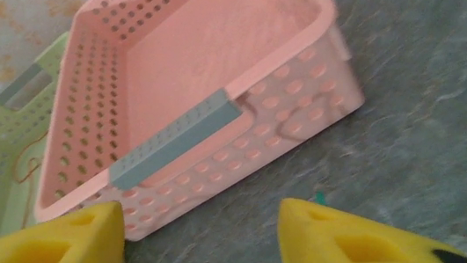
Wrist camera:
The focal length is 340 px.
Distance from the fingertips to the pink basket at <204, 54>: 10.1 in.
